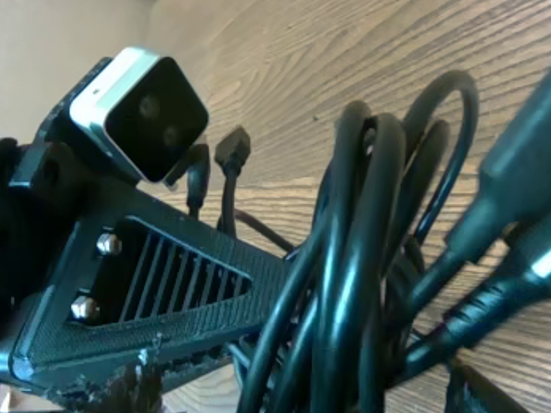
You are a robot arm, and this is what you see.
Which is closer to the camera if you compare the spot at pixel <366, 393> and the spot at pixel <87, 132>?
The spot at pixel <366, 393> is closer.
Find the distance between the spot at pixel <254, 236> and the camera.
Depth: 47.4 cm.
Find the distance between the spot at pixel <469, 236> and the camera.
It's 7.5 cm away.
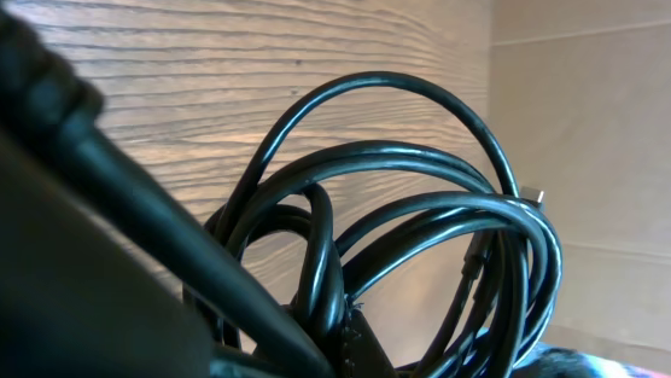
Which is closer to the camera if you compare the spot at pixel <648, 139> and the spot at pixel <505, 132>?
The spot at pixel <648, 139> is closer.
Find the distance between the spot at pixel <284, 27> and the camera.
Depth: 28.8 cm.
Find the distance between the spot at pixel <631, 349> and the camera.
It's 73.4 cm away.
